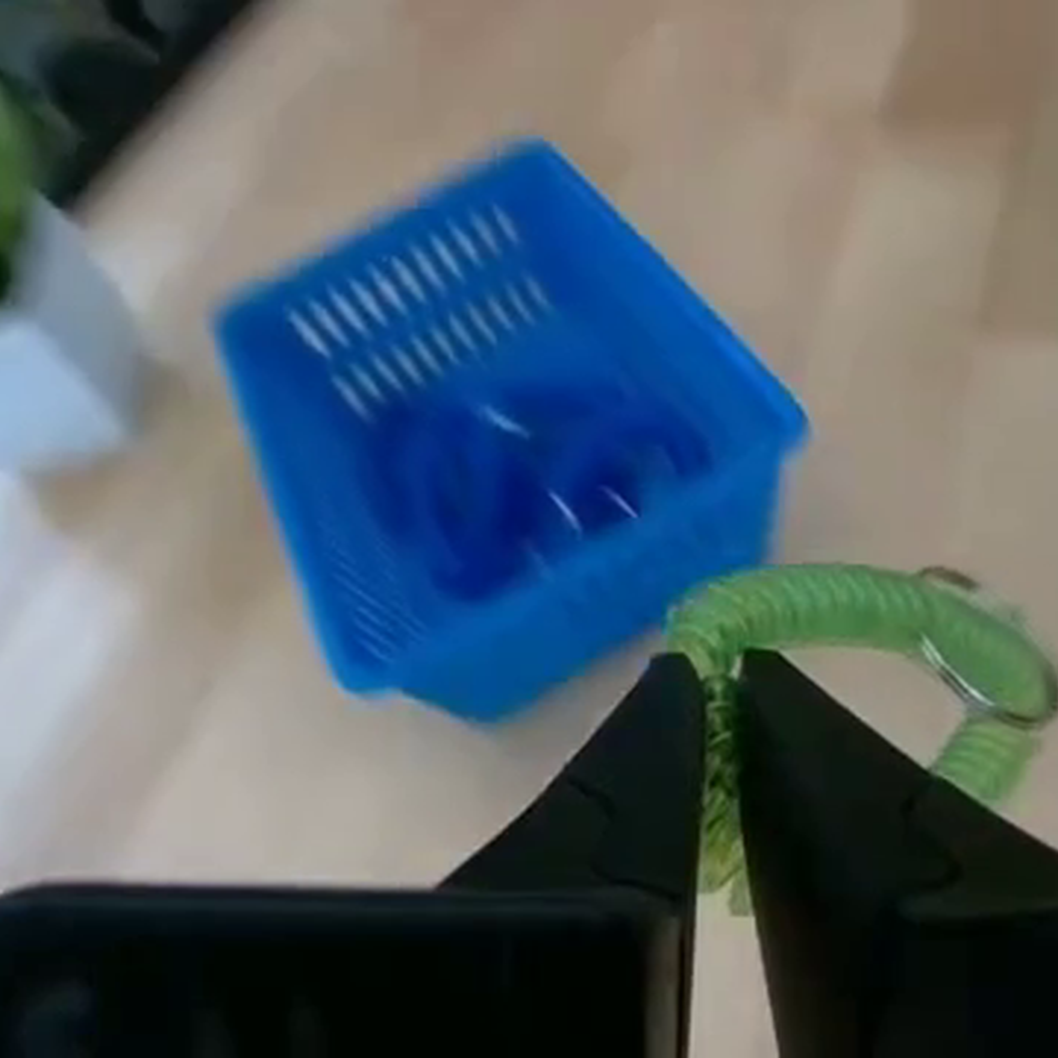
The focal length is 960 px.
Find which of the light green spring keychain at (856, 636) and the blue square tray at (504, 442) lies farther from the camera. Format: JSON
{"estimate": "blue square tray"}
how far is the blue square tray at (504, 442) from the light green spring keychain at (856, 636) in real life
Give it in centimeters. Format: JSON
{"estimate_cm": 16.6}
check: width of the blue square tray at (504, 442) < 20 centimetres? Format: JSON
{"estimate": true}
